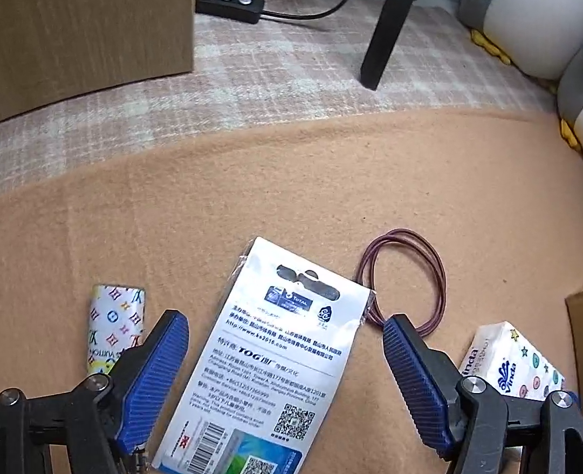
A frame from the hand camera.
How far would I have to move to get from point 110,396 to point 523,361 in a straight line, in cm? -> About 17.0 cm.
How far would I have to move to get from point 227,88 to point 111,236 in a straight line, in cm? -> About 10.3 cm.
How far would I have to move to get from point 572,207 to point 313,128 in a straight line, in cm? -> About 24.9 cm.
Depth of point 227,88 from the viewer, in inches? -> The camera is 6.8 in from point 227,88.
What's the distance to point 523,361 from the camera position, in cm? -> The depth is 12.6 cm.
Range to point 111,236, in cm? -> Around 13.1 cm.
